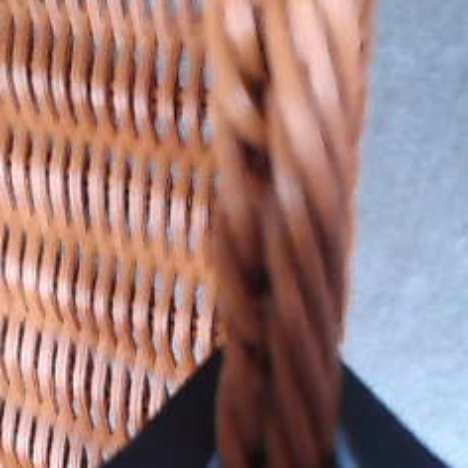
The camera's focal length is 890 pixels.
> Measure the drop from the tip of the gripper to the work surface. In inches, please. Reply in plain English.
The tips are 7.2 inches up.
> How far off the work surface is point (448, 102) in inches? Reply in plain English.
It's 0.0 inches up.
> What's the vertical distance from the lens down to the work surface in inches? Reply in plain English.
It's 12.2 inches up.
